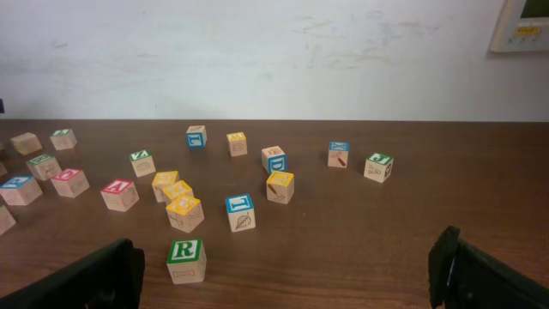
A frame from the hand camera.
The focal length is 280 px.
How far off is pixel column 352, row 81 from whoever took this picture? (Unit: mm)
approximately 586 mm
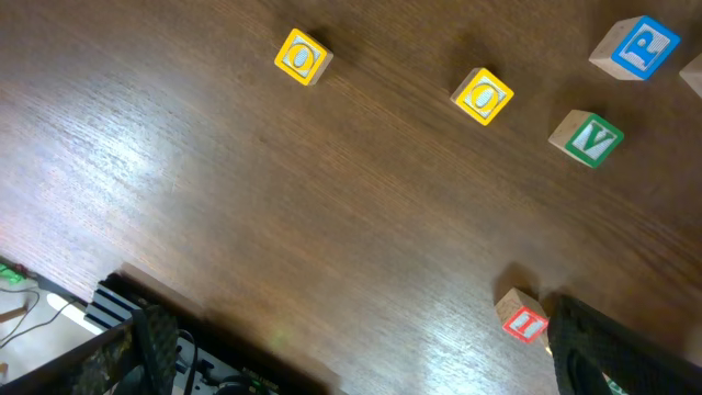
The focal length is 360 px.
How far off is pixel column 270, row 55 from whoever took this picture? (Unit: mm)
approximately 297 mm
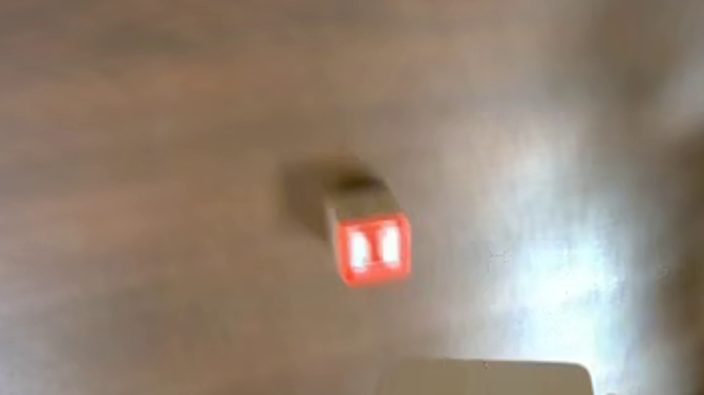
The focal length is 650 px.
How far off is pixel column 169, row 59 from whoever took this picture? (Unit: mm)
approximately 267 mm
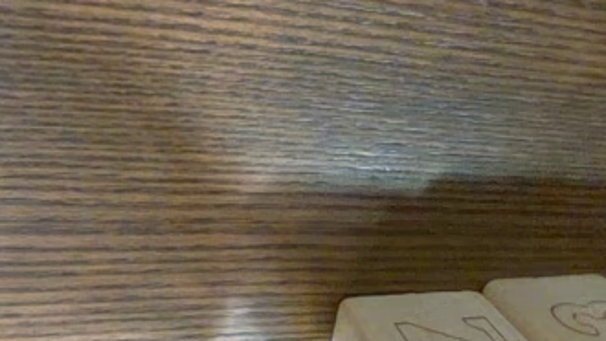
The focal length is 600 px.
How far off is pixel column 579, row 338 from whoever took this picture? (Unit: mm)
approximately 99 mm
